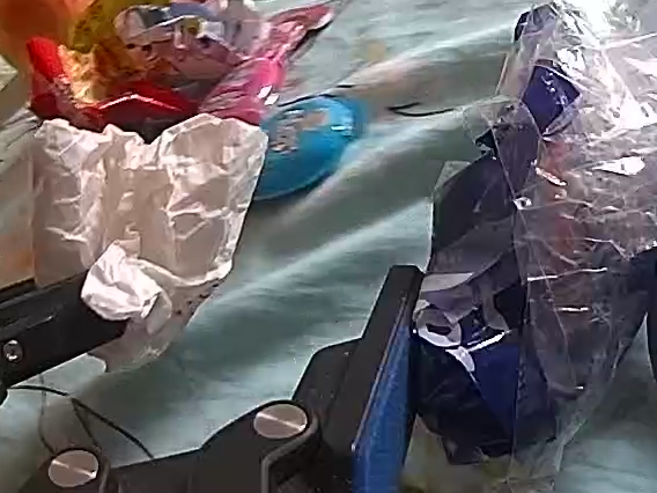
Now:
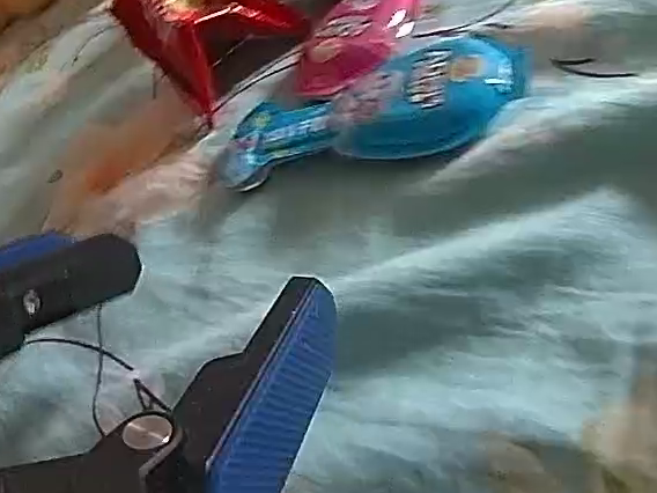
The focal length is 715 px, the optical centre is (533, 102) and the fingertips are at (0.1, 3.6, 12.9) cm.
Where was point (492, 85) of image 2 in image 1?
[337, 131]
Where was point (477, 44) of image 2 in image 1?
[325, 102]
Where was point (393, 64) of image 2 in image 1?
[262, 126]
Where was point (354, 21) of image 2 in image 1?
[230, 96]
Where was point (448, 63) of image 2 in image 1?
[301, 118]
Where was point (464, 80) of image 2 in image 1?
[314, 129]
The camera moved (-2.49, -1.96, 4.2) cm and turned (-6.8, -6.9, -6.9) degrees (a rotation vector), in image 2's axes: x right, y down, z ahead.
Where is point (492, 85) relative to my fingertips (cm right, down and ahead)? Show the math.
Match in image 1: (337, 131)
Lens distortion: too large to triangulate
Depth ≈ 19.3 cm
Right of the camera = (x - centre x) * depth / focal length = (492 - 533) * 19.3 / 715 = -1.1 cm
Down from the camera = (y - centre y) * depth / focal length = (85 - 102) * 19.3 / 715 = -0.5 cm
Offset = (right, down, depth) - fingertips = (-1.1, -0.5, 19.3) - (0.1, 3.6, 12.9) = (-1.2, -4.1, 6.4) cm
Between the fingers? no
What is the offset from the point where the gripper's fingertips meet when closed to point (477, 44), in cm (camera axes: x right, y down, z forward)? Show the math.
Match in image 1: (325, 102)
Lens distortion: too large to triangulate
Depth ≈ 20.6 cm
Right of the camera = (x - centre x) * depth / focal length = (477 - 533) * 20.6 / 715 = -1.6 cm
Down from the camera = (y - centre y) * depth / focal length = (44 - 102) * 20.6 / 715 = -1.7 cm
Offset = (right, down, depth) - fingertips = (-1.6, -1.7, 20.6) - (0.1, 3.6, 12.9) = (-1.7, -5.3, 7.7) cm
Between the fingers? no
